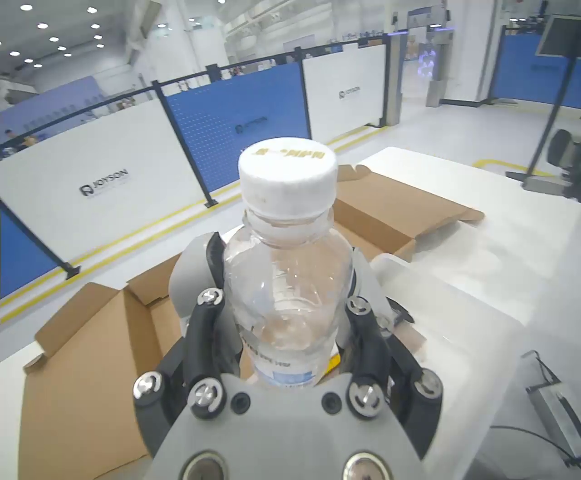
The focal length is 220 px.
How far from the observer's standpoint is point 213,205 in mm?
2341

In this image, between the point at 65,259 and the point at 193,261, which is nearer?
the point at 193,261

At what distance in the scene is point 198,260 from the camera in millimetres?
107

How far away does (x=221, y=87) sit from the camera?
1.96 m

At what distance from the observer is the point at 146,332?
1.270 feet

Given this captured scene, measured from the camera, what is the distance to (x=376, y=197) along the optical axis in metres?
0.55

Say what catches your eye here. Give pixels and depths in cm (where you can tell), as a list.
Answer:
- clear plastic bottle [288, 292]
- white cap [288, 175]: 7.3 cm

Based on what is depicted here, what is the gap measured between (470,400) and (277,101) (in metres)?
2.74

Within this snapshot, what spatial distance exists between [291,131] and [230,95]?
0.81 meters

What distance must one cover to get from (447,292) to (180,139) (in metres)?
2.37

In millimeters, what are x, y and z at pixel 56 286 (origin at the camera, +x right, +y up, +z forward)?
(-2042, -329, 1796)

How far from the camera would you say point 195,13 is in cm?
235.4

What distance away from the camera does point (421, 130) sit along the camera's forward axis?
2.87m

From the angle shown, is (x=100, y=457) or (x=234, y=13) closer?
(x=100, y=457)

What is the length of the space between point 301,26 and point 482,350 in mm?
4191

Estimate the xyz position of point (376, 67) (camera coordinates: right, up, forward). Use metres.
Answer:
(1.185, 2.379, 2.724)

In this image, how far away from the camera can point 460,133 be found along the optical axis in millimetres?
2632
